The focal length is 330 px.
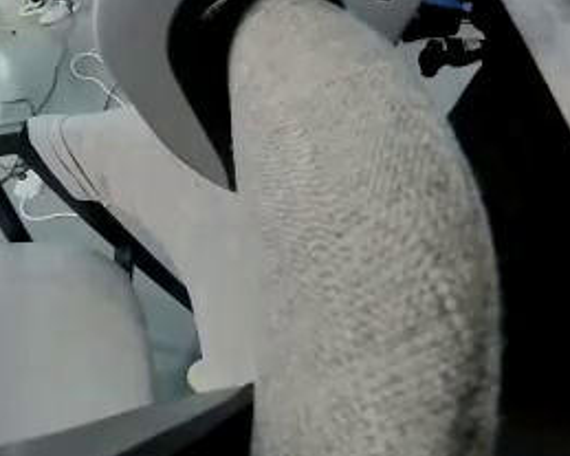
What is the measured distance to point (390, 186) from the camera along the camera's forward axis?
6.3 cm

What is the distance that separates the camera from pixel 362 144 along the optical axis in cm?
6.6

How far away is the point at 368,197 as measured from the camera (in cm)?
6.4

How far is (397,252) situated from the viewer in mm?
60

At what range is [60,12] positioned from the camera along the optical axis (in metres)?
1.759

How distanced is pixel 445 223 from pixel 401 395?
0.109ft

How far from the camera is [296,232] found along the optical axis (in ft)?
0.232

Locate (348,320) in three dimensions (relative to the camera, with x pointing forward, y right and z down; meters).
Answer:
(0.061, 0.012, 0.018)

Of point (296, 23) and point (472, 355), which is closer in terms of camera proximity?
point (472, 355)

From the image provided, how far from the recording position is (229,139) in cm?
11.8

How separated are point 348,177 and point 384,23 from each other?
0.059 m

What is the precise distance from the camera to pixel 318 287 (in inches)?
2.59

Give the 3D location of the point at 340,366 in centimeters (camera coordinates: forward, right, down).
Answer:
(6.1, 1.0, 2.7)

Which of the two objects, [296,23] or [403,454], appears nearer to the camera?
[403,454]

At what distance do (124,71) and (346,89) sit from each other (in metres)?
0.063

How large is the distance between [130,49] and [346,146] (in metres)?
0.065

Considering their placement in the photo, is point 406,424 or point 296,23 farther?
point 296,23

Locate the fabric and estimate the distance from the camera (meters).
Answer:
(364, 322), 0.060 meters
